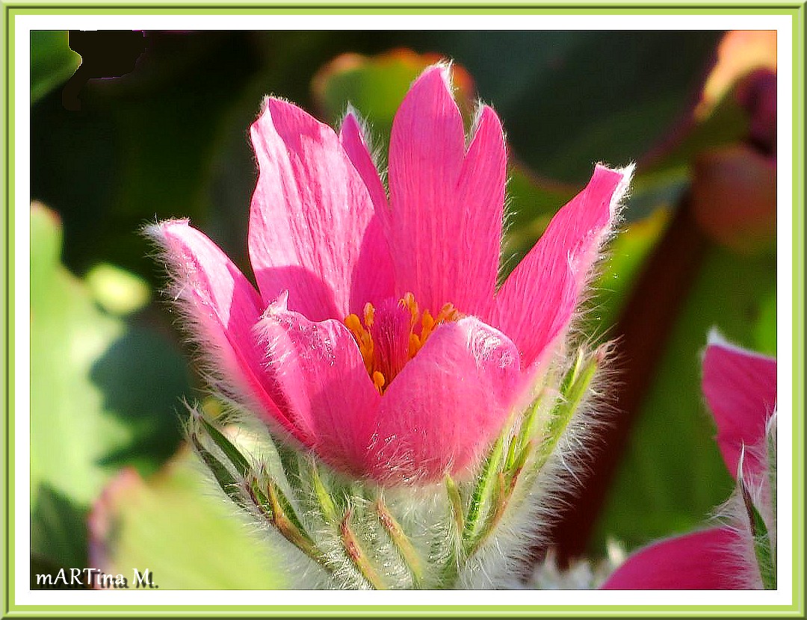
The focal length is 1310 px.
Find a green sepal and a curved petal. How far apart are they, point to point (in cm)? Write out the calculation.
Green sepal: at (569, 402), depth ≈ 16.4 cm
Curved petal: at (444, 199), depth ≈ 17.2 cm
Gap across the image ≈ 3.0 cm
Depth gap = 17.2 − 16.4 = 0.8 cm
Straight-line distance = √(gap across the image² + depth gap²) = √(3.0² + 0.8²) = 3.1 cm
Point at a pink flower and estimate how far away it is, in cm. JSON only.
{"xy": [385, 287], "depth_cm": 17.7}
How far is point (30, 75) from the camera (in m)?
0.198
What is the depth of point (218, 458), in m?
0.165
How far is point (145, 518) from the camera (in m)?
0.213
